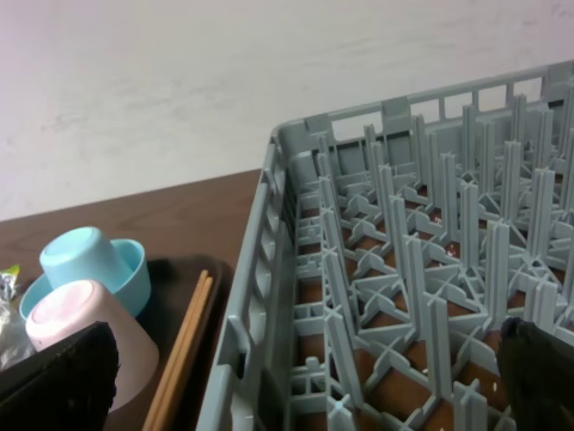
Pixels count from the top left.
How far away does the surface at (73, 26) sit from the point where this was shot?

about 21.3 in

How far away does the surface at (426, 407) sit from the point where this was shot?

about 9.2 in

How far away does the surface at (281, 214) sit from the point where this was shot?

about 14.4 in

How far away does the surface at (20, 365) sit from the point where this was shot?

about 2.9 in

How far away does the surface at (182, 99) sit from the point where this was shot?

about 22.8 in

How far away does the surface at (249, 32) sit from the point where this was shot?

about 20.7 in

